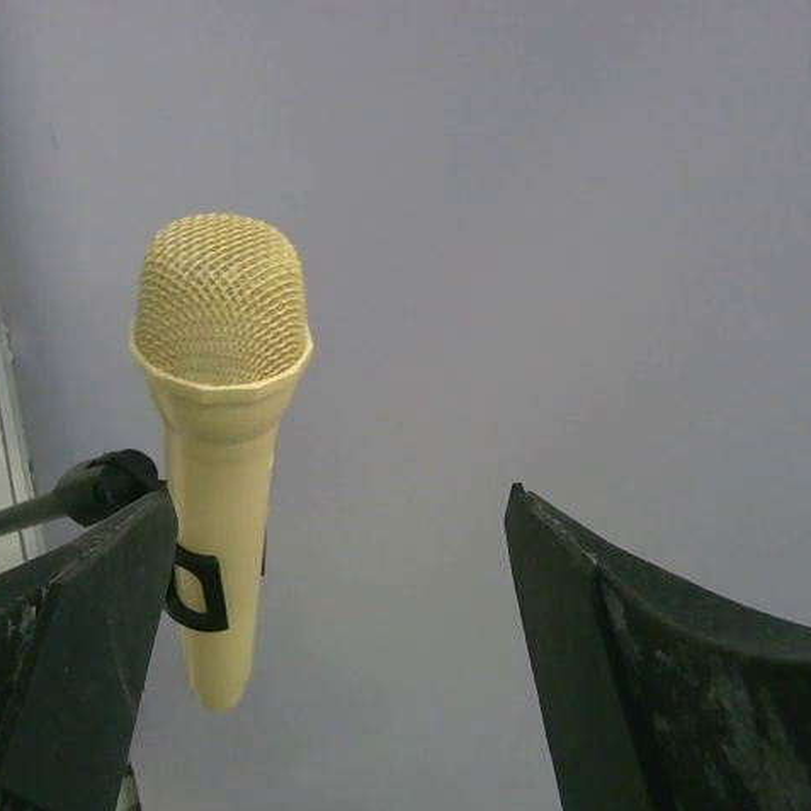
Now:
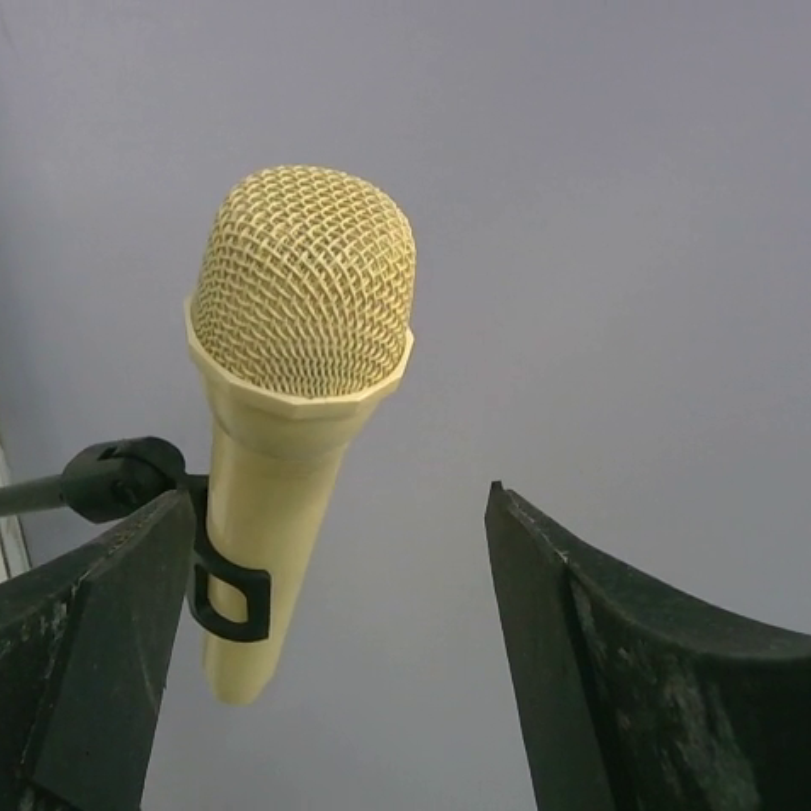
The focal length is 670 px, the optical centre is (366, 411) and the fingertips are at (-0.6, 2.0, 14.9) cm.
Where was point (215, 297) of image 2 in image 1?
[143, 309]
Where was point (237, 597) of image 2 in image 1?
[195, 585]
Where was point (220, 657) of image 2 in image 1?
[196, 658]
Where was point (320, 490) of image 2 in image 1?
[257, 474]
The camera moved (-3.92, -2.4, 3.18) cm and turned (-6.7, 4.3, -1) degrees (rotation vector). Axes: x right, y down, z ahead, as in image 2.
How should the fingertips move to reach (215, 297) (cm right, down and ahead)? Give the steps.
Same point in image 1: (143, 309)
Lens distortion: small
Without the rotation = (143, 309) rotated by (6.7, -4.3, 1) degrees = (82, 218)
Disparity in x = 82 - 215 = -133 px
Pixels from centre = 82 - 366 = -284 px
Depth = (focal length × move right - pixels from centre × move ahead) / disparity = (670 × (-3.92) - (-284) × 3.18) / (-133) = (-2626.4 - (-903.12)) / (-133) = -1723.28 / (-133) = 13.0 cm
Right of the camera = (x - centre x) × depth / focal length = (215 - 366) × 13.0 / 670 = -2.9 cm
Down from the camera = (y - centre y) × depth / focal length = (297 - 411) × 13.0 / 670 = -2.2 cm
Offset = (right, down, depth) - fingertips = (-2.9, -2.2, 13.0) - (-0.6, 2.0, 14.9) = (-2.3, -4.2, -1.9) cm
Would closing now pinch that exact spot? no
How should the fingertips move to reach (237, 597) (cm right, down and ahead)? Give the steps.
Same point in image 1: (195, 585)
Lens distortion: small
Without the rotation = (195, 585) rotated by (6.7, -4.3, 1) degrees = (143, 503)
Disparity in x = 143 - 237 = -94 px
Pixels from centre = 143 - 366 = -223 px
Depth = (focal length × move right - pixels from centre × move ahead) / disparity = (670 × (-3.92) - (-223) × 3.18) / (-94) = (-2626.4 - (-709.14)) / (-94) = -1917.26 / (-94) = 20.4 cm
Right of the camera = (x - centre x) × depth / focal length = (237 - 366) × 20.4 / 670 = -3.9 cm
Down from the camera = (y - centre y) × depth / focal length = (597 - 411) × 20.4 / 670 = 5.7 cm
Offset = (right, down, depth) - fingertips = (-3.9, 5.7, 20.4) - (-0.6, 2.0, 14.9) = (-3.3, 3.7, 5.5) cm
Would closing now pinch that exact spot? no
